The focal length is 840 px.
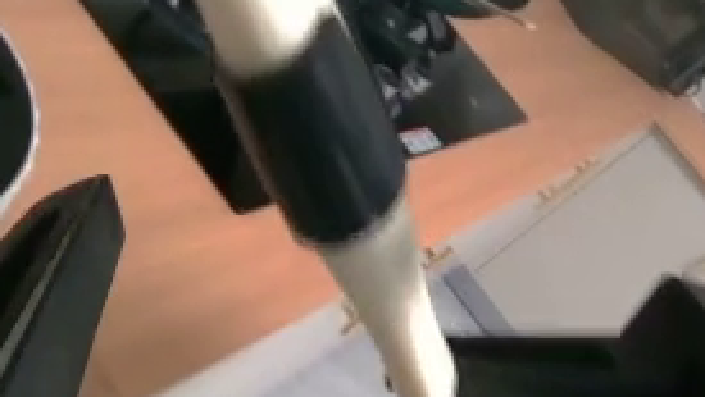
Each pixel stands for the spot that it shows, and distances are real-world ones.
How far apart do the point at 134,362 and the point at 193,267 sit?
9.8 centimetres

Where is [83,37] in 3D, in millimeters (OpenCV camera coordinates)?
(-204, -121, 636)

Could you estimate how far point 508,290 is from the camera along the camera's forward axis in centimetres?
196.9

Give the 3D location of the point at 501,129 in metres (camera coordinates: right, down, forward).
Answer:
(0.199, -0.091, 1.126)

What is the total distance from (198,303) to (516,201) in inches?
22.73

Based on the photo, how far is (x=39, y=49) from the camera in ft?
1.93

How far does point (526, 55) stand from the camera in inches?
56.02

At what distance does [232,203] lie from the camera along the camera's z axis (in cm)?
63.4

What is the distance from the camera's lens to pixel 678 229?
179.3 centimetres

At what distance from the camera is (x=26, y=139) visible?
0.810ft

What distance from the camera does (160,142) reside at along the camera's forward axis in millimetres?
621

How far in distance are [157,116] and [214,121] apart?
0.06 meters

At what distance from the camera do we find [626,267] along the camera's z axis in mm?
1873

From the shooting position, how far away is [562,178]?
1.18 m

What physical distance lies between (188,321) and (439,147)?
500 millimetres

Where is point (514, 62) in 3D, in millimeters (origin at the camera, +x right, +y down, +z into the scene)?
(259, -217, 1351)
